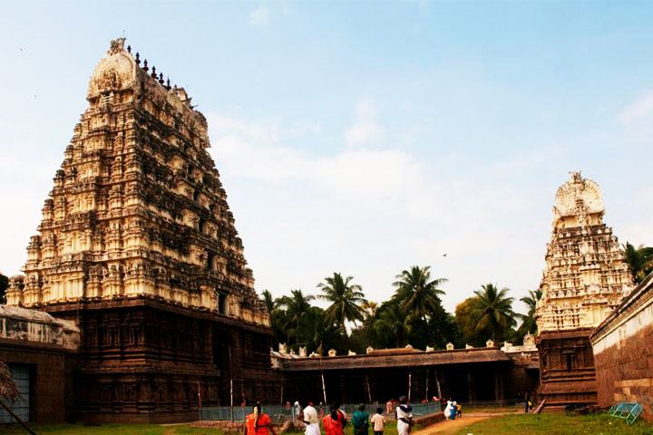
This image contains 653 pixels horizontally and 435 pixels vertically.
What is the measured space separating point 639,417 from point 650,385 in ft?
7.62

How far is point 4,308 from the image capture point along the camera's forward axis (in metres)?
30.9

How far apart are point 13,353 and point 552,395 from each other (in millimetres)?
28493

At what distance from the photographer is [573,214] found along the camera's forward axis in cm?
4441

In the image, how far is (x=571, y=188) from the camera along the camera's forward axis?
148 ft

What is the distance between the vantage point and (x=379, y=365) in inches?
2103

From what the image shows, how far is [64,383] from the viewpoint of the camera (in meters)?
33.7

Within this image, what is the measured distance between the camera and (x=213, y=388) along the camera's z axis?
1612 inches

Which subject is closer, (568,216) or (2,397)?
(2,397)

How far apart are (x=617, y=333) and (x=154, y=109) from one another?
98.6 ft

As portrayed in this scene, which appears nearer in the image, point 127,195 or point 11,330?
point 11,330

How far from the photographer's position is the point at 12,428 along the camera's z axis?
91.3 feet

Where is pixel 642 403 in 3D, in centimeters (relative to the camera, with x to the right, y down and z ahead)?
(1027, 605, 2278)

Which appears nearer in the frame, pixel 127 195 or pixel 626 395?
pixel 626 395

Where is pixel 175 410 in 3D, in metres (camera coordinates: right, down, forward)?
(-7.79, 9.94, 36.19)

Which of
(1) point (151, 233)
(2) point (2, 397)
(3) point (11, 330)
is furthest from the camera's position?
(1) point (151, 233)

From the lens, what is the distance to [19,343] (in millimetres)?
30234

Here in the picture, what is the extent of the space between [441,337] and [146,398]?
41.7 meters

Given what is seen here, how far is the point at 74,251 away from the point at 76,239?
0.66m

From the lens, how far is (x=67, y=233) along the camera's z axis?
1519 inches

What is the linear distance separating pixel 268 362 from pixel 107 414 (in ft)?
54.2

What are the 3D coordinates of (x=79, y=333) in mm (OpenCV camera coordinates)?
(-12642, 5962, 35875)

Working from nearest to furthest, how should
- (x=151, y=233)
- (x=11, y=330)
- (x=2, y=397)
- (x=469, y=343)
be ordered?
(x=2, y=397)
(x=11, y=330)
(x=151, y=233)
(x=469, y=343)
